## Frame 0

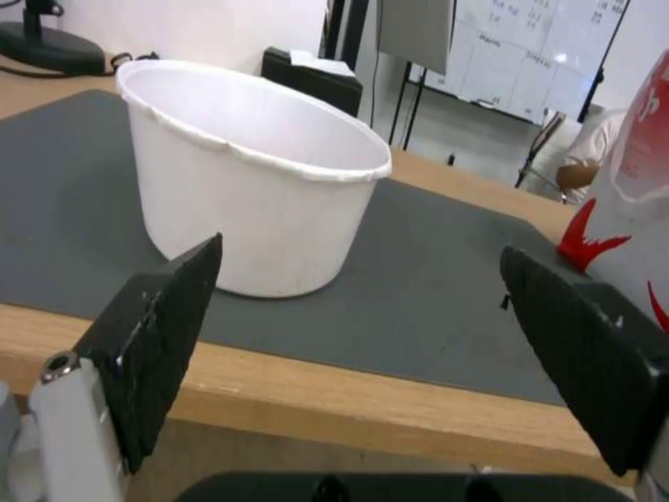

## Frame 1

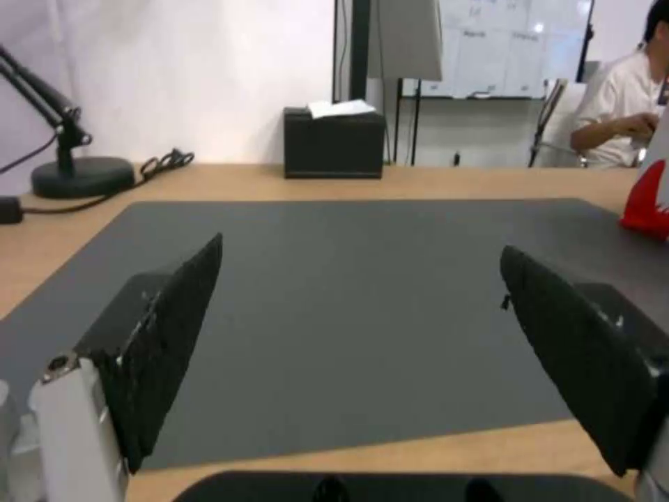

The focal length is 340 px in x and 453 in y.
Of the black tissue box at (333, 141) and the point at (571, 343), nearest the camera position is the point at (571, 343).
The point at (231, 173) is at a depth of 67.4 centimeters.
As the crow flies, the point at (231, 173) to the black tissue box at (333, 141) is 21.1 centimeters.
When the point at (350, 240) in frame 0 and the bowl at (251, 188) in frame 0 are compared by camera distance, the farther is the point at (350, 240) in frame 0.
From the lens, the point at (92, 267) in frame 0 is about 23.8 centimeters away.
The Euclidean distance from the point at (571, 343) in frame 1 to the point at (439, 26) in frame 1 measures 176.1 centimeters.
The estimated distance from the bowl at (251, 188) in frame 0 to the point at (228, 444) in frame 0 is 102.5 centimeters.
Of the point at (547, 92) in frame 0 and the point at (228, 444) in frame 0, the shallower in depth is the point at (228, 444) in frame 0.
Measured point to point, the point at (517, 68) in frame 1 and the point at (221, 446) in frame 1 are 314.4 centimeters apart.
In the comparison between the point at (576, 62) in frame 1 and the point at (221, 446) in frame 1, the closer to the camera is the point at (221, 446) in frame 1.
